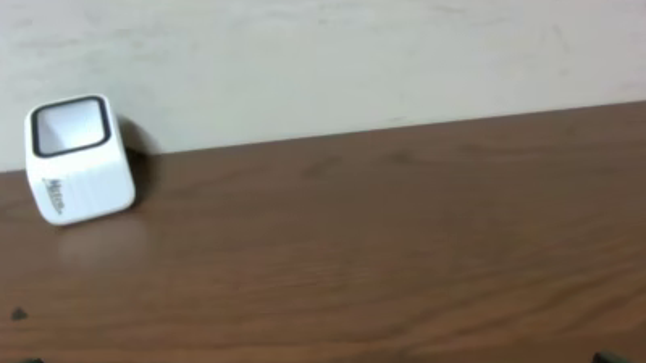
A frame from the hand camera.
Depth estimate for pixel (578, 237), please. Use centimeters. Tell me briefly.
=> The camera is separated from pixel (578, 237) by 39.7 centimeters.
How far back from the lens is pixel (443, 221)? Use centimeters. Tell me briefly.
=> Pixel (443, 221) appears at a camera distance of 43.4 centimeters.
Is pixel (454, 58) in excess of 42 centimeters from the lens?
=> Yep.
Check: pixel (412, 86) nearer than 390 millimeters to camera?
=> Nope.
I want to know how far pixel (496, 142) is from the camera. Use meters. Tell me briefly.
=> Pixel (496, 142) is at a depth of 0.559 meters.
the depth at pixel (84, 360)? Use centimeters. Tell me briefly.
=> The range from the camera to pixel (84, 360) is 34.0 centimeters.
